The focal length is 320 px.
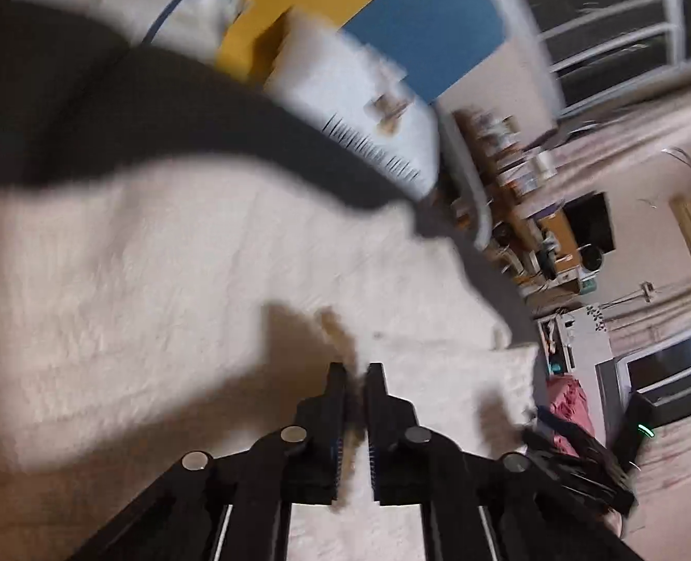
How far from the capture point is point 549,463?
19.5 centimetres

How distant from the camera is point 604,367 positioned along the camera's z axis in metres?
1.998

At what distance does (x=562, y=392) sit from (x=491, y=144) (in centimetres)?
133.5

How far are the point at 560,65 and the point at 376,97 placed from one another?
1.124 metres

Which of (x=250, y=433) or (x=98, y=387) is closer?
(x=98, y=387)

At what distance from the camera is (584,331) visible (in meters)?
2.147

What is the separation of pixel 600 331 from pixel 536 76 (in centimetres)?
218.8

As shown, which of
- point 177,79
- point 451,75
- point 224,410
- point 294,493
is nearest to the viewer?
point 294,493

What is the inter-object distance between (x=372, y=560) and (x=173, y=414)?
11.9cm

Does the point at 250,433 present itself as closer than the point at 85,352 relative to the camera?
No

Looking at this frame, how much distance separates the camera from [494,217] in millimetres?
1083

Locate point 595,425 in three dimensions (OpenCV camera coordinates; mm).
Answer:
(2126, 1234, 1888)

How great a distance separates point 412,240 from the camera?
0.255 m

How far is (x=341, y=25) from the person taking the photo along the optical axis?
554mm

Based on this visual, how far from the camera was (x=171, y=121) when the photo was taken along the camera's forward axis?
0.135 metres

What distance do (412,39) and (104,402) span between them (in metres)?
0.875

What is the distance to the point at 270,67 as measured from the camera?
550mm

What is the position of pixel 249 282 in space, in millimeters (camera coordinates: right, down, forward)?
(-42, 1, 134)

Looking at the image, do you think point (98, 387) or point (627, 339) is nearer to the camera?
point (98, 387)

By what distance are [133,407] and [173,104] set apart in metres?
0.151

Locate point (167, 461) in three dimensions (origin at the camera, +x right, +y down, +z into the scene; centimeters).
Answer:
(-6.0, 6.0, 8.1)

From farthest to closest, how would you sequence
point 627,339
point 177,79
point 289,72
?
point 627,339 → point 289,72 → point 177,79

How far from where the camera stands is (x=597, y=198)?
1715 millimetres
